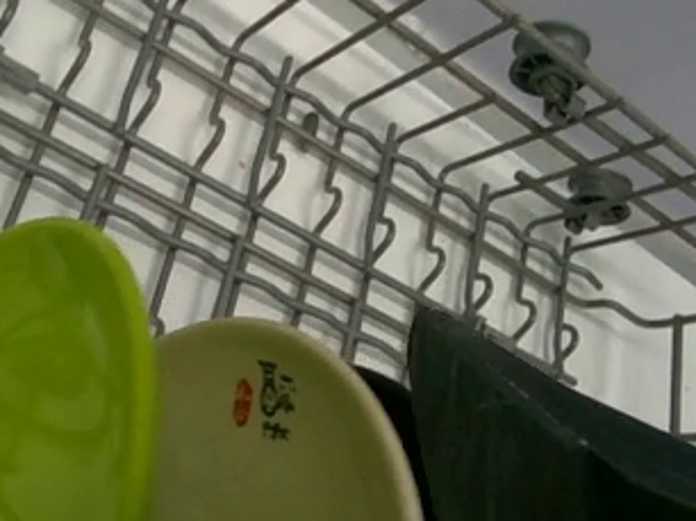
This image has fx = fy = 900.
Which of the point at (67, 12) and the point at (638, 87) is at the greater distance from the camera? The point at (638, 87).
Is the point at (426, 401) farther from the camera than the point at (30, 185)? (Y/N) N.
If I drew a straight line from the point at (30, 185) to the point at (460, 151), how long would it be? 8.2 inches.
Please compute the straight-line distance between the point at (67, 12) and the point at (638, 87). 10.8 inches.
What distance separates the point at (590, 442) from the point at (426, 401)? 2.0 inches.
